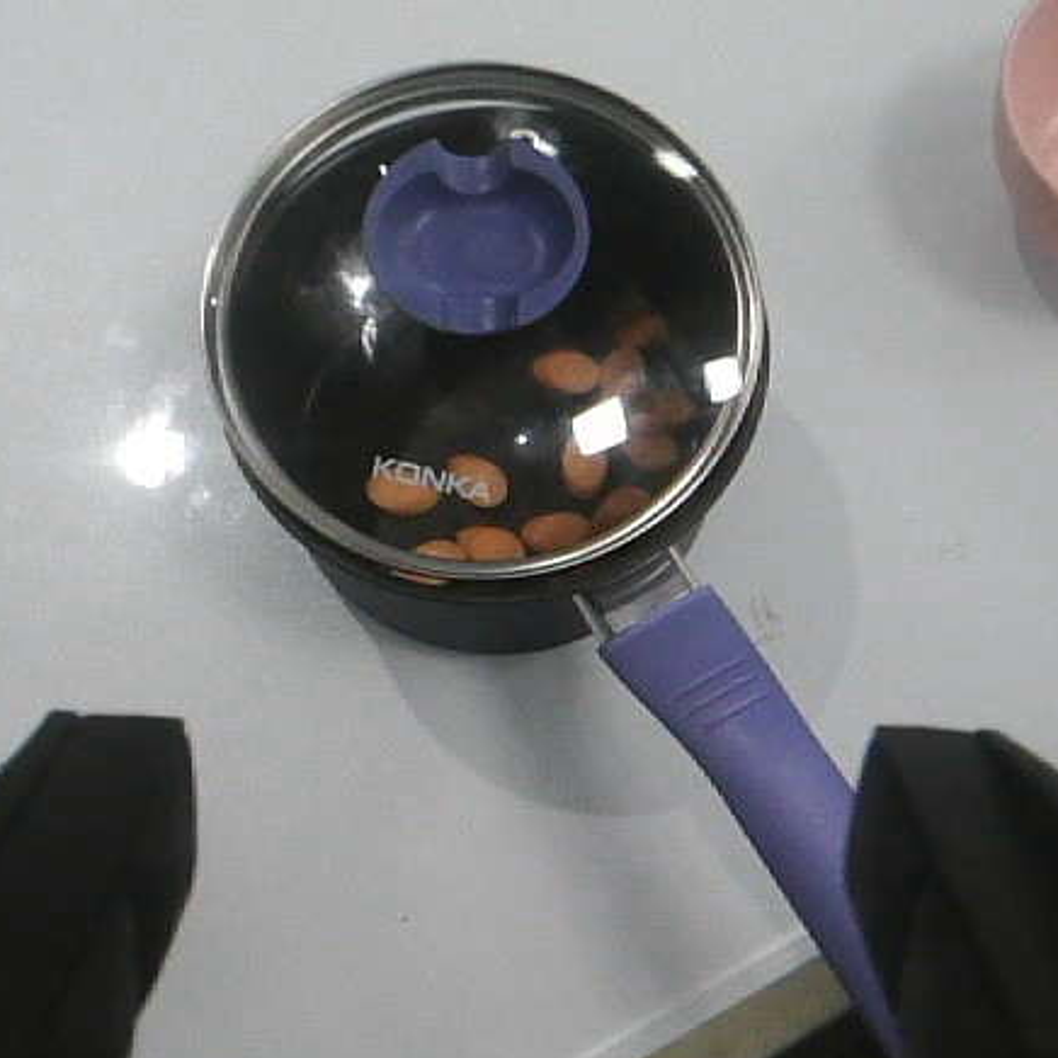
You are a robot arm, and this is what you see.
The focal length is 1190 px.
<question>Give me the width of the lid, please. Measure in cm. Return JSON.</question>
<answer>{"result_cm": 17.0}</answer>
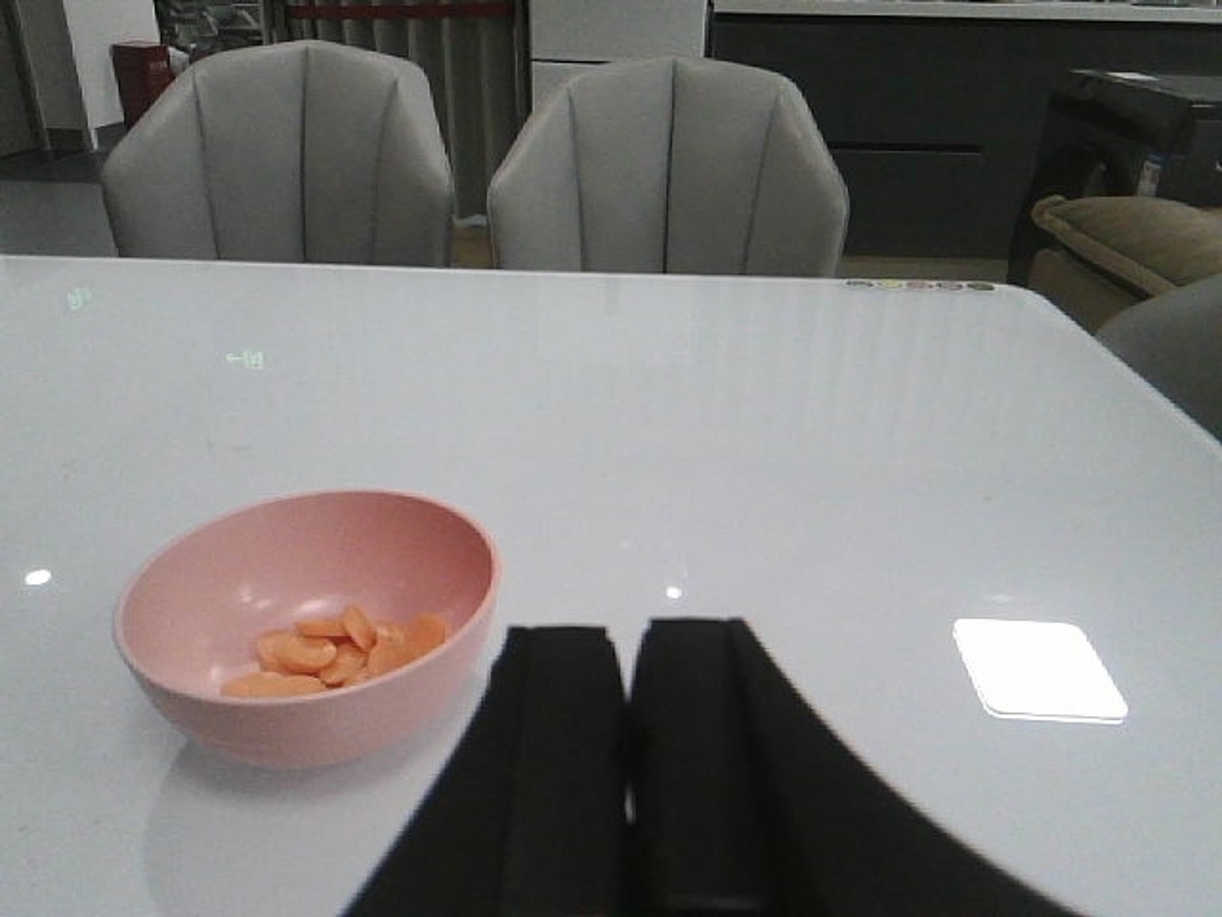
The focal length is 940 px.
<question>Give me the width of the bowl at pixel column 281, row 562, please. Measure in cm. Return JSON.</question>
<answer>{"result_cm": 12.7}</answer>
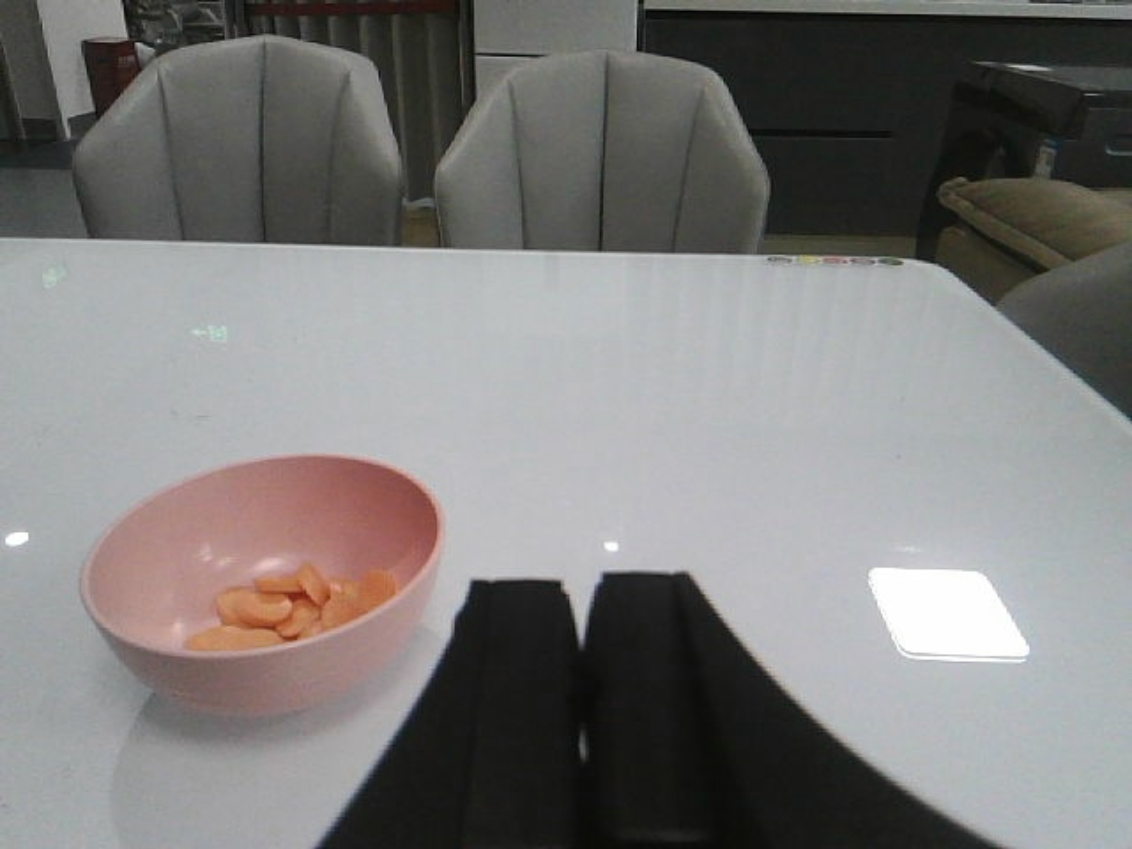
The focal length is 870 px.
<question>Give me the width of the pink bowl, please. Measure in cm. Return JSON.</question>
<answer>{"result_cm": 12.7}</answer>
